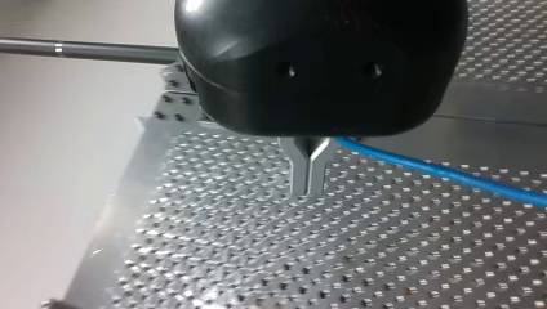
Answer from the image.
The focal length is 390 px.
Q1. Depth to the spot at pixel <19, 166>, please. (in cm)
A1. about 57 cm

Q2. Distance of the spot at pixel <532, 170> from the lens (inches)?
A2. about 17 in

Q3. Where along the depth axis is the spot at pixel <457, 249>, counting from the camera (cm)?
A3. about 39 cm

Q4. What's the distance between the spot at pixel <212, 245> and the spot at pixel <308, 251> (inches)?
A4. about 4 in

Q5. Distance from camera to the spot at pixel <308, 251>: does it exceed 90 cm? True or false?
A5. false

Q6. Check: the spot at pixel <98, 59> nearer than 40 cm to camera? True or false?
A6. false

